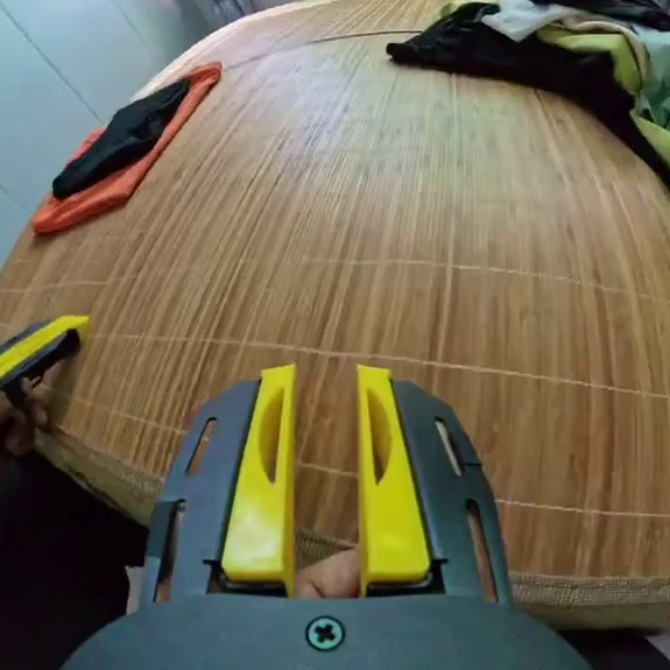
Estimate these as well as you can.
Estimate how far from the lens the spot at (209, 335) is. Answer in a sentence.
The distance between the lens and the spot at (209, 335) is 21 centimetres.
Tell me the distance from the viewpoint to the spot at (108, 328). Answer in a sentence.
In this image, the depth of the spot at (108, 328) is roughly 26 centimetres.
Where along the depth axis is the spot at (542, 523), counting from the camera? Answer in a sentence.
The camera is separated from the spot at (542, 523) by 11 centimetres.
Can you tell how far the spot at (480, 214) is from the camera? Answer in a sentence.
Measured from the camera, the spot at (480, 214) is 20 centimetres away.
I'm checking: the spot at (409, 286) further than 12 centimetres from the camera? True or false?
true
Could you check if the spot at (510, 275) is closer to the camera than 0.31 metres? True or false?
true
